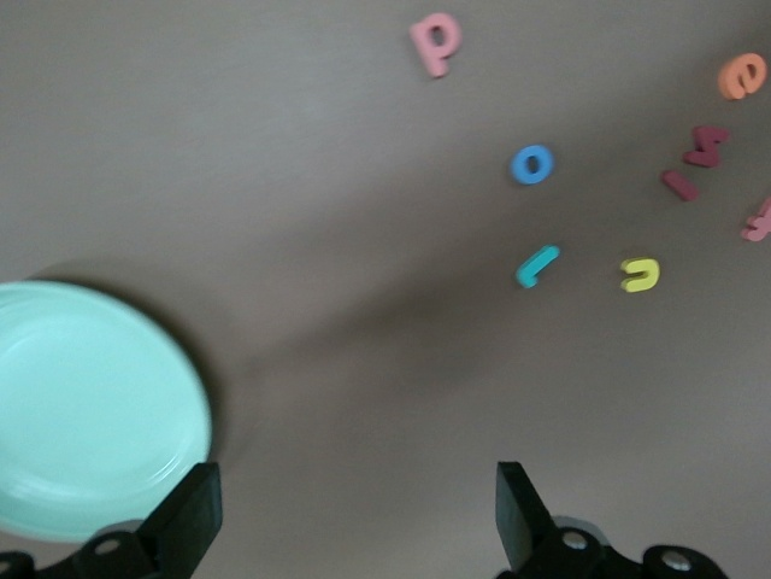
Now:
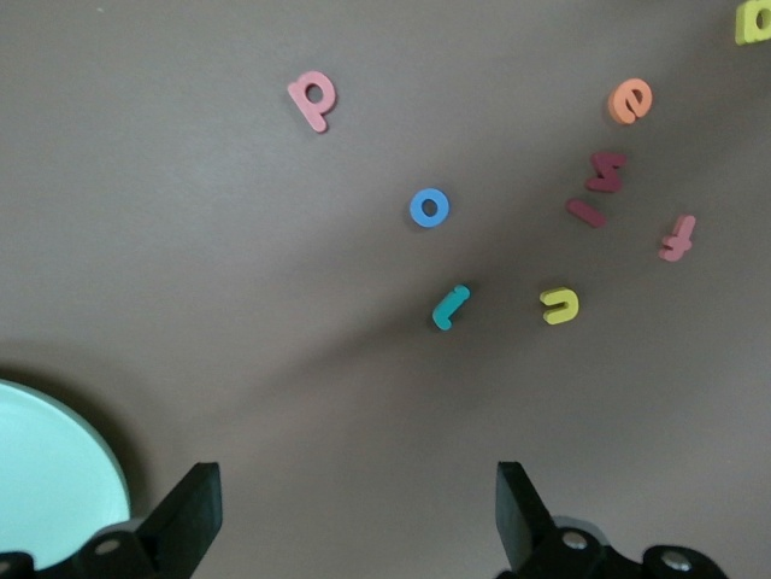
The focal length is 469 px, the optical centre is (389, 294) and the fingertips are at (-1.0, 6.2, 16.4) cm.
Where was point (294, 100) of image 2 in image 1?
[415, 42]
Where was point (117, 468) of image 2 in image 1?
[199, 384]
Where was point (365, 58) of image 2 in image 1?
[492, 5]
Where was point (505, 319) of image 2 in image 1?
[586, 282]
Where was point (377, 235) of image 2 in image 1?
[476, 188]
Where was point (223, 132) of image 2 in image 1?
[339, 67]
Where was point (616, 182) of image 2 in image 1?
[714, 157]
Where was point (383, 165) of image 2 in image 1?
[493, 118]
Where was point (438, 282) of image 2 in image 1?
[528, 239]
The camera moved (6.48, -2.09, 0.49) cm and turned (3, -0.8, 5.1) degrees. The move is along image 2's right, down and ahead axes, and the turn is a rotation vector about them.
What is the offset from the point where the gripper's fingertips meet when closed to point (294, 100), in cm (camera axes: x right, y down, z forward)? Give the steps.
In image 1: (415, 42)
Lens distortion: small
Without the rotation = (415, 42) rotated by (-3, 0.8, -5.1) degrees = (400, 71)
Shift in x = 400 - 294 = 106 px
Pixels from centre = 400 - 389 = 11 px
Depth = (focal length × move right - pixels from centre × move ahead) / shift = (469 × 6.48 - 11 × 0.49) / 106 = (3039.12 - 5.39) / 106 = 3033.73 / 106 = 28.6 cm
Right of the camera = (x - centre x) × depth / focal length = (294 - 389) × 28.6 / 469 = -5.8 cm
Down from the camera = (y - centre y) × depth / focal length = (100 - 294) × 28.6 / 469 = -11.8 cm
From the fingertips = (right, down, depth) - fingertips = (-5.8, -11.8, 28.6) - (-1.0, 6.2, 16.4) = (-4.8, -18.0, 12.2) cm
Would the fingertips close on that exact spot? no
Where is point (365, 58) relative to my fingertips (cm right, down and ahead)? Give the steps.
In image 1: (492, 5)
Lens distortion: small
Without the rotation = (492, 5) rotated by (-3, 0.8, -5.1) degrees = (471, 29)
Shift in x = 471 - 365 = 106 px
Pixels from centre = 471 - 389 = 82 px
Depth = (focal length × move right - pixels from centre × move ahead) / shift = (469 × 6.48 - 82 × 0.49) / 106 = (3039.12 - 40.18) / 106 = 2998.94 / 106 = 28.3 cm
Right of the camera ≈ -1.4 cm
Down from the camera ≈ -14.4 cm
From the fingertips = (right, down, depth) - fingertips = (-1.4, -14.4, 28.3) - (-1.0, 6.2, 16.4) = (-0.4, -20.6, 11.9) cm
Would the fingertips close on that exact spot? no
